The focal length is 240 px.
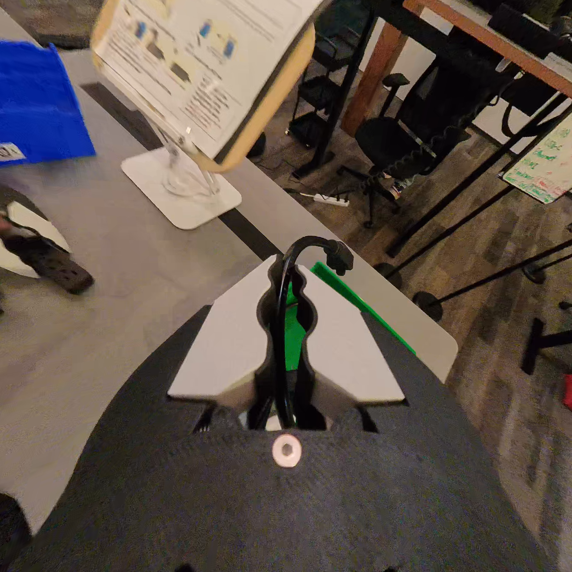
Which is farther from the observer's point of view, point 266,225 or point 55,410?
point 266,225

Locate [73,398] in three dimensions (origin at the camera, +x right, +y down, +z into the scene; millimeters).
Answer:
(-290, 153, 328)

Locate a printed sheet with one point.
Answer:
[198, 71]

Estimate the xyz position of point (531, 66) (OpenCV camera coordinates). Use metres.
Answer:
(0.903, -0.809, 0.883)

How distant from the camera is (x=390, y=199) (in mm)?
2014

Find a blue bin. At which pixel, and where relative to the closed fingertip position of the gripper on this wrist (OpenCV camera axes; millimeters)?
(37, 102), offset (-552, -393, 380)

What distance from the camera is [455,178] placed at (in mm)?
2674

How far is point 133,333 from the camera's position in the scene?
38.0cm

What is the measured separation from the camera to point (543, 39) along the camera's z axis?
861 millimetres

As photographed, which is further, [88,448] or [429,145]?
[429,145]

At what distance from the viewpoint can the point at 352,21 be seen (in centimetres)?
185.2

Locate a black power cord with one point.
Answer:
(280,340)

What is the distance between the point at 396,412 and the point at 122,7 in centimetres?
61.5

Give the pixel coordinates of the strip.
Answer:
[62, 272]

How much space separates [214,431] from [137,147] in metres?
0.687

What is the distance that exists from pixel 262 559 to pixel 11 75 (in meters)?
0.849

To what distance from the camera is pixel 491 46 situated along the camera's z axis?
2.991 ft

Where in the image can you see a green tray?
[349,294]

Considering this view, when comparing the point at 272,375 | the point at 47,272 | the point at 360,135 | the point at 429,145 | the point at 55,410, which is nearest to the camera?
the point at 272,375

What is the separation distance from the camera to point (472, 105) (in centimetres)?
145.2

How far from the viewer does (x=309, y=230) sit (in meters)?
0.563

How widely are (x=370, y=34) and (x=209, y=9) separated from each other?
5.502ft
